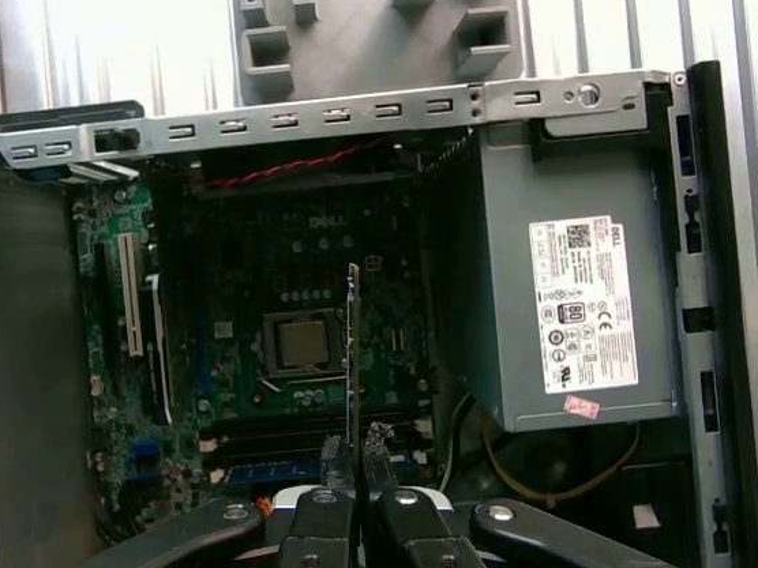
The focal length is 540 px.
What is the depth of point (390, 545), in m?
0.100
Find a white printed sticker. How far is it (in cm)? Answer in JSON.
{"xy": [577, 254], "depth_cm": 24.2}
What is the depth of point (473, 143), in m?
0.251
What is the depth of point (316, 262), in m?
0.382
